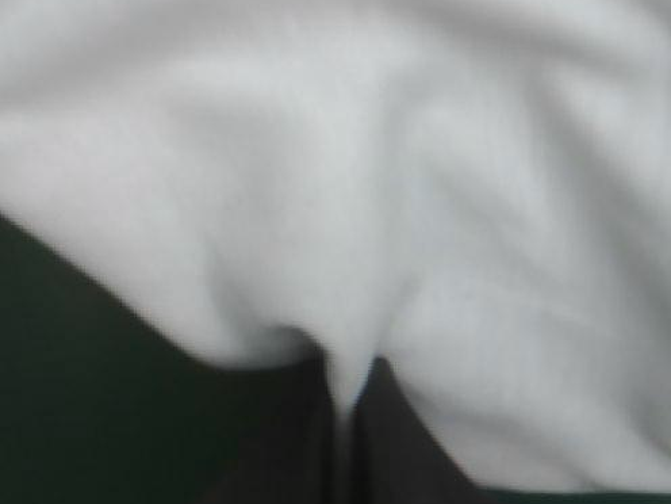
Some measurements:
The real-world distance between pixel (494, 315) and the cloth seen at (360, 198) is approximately 3.3 cm.
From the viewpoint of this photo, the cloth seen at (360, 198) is 11.4 cm away.
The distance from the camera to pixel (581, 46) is 11.0 cm.
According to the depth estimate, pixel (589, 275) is 12.2 cm from the camera.
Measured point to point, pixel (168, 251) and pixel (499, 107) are 6.3 cm apart.
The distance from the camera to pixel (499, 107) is 11.5 cm.
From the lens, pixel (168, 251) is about 11.8 cm away.
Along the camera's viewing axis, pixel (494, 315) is 12.2 cm out.
